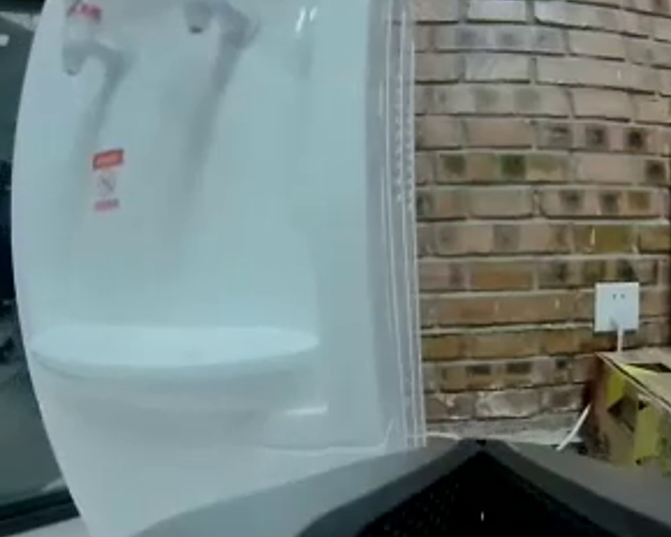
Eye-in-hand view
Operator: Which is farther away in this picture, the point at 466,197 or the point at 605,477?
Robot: point at 466,197
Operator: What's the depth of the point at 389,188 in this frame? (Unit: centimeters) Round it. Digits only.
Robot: 24
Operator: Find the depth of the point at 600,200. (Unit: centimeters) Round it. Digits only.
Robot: 46
